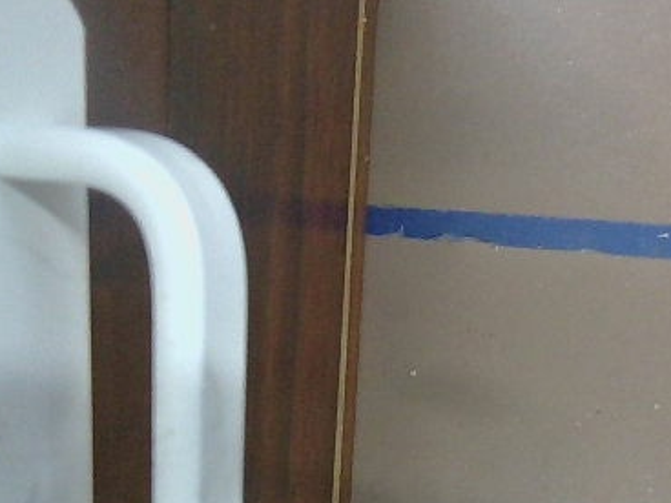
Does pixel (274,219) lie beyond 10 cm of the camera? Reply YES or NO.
YES

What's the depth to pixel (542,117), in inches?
Around 9.7 in.

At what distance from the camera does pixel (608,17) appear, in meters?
Roughly 0.238 m from the viewpoint.

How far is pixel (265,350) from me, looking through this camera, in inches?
Approximately 8.4 in.

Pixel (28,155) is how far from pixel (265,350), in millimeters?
Roughly 109 mm in a straight line.

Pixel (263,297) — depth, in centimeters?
Looks like 20.9 cm.

